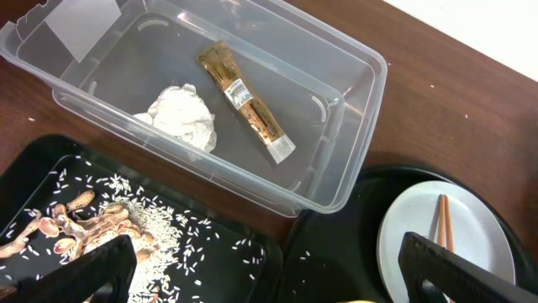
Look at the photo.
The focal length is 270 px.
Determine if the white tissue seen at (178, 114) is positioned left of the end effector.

Yes

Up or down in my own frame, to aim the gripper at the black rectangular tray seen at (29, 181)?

Down

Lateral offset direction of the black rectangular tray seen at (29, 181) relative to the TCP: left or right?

Left

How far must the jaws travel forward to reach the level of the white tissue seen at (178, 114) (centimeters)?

20 centimeters

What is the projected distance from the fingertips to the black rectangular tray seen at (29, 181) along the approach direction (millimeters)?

160 millimeters

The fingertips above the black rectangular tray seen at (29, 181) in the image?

No

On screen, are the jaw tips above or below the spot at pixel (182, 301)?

Above

